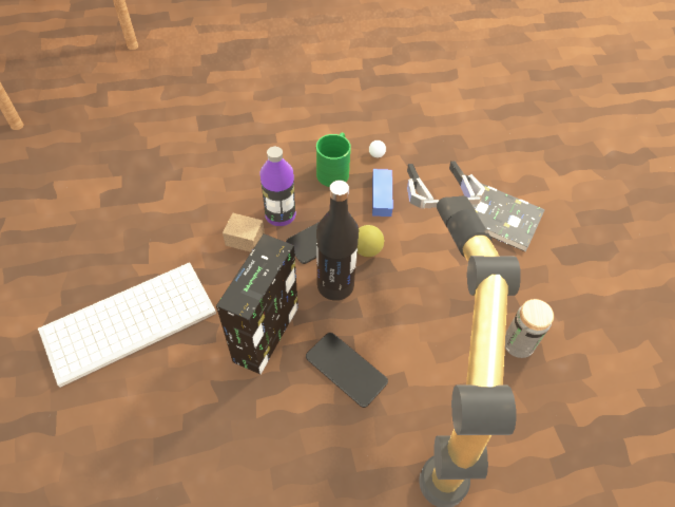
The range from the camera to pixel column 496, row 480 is 1.00 m.
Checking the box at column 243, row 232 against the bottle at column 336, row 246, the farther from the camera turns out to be the box.
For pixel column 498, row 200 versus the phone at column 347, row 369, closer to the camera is the phone at column 347, row 369.
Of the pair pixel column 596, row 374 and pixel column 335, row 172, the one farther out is pixel column 335, row 172.
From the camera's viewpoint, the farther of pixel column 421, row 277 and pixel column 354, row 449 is pixel column 421, row 277.
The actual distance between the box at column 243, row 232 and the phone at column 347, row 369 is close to 0.36 m.
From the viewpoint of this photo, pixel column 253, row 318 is 0.94 m away.
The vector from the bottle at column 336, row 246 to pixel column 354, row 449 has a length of 0.35 m.
